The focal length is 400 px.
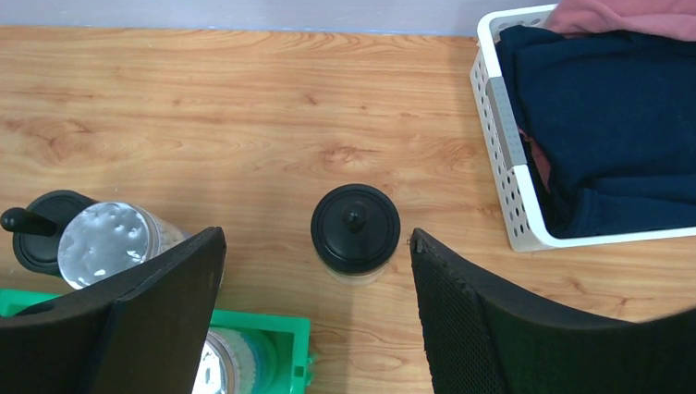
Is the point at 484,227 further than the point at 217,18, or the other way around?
the point at 217,18

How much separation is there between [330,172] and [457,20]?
21.2 cm

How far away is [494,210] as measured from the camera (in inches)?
15.18

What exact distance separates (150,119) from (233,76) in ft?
0.337

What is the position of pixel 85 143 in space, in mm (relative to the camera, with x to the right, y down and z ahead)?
(-286, -58, 416)

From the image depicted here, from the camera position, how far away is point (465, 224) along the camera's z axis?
383 mm

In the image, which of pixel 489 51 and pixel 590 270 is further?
pixel 590 270

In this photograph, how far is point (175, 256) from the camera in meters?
0.111

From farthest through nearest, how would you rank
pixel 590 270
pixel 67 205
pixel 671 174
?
pixel 590 270
pixel 671 174
pixel 67 205

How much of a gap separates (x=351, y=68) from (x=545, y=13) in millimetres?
190

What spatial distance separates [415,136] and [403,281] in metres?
0.146

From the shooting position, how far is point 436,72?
0.430m

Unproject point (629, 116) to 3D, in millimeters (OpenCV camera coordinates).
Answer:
(234, -67, 338)

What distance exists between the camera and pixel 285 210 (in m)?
0.390

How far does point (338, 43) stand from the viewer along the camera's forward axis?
0.444 meters

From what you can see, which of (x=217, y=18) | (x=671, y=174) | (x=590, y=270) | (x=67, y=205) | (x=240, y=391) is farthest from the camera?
(x=217, y=18)

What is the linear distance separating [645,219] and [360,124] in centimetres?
25.1

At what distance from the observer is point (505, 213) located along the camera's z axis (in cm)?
37.5

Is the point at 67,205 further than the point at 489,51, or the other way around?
the point at 489,51

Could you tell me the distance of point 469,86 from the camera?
42.5cm

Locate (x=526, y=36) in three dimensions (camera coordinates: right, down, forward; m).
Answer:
(0.156, -0.141, 0.351)

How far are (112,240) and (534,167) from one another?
1.123ft

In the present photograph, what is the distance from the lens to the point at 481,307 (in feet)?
0.258
